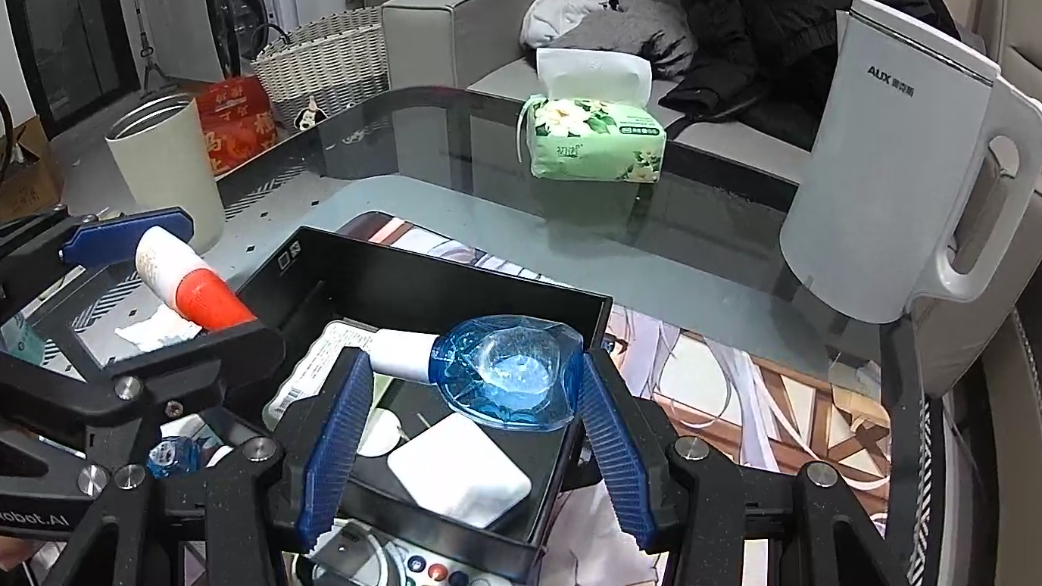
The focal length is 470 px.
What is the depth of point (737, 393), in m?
0.234
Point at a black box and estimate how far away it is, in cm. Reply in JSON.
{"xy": [324, 276], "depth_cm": 27.1}
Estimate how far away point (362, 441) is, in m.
0.222
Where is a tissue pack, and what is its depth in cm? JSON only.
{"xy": [576, 136], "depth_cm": 38.4}
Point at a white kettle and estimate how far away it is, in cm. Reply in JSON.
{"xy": [871, 197], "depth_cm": 23.6}
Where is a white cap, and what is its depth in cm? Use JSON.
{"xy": [396, 351], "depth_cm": 11.7}
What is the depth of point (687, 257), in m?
0.338
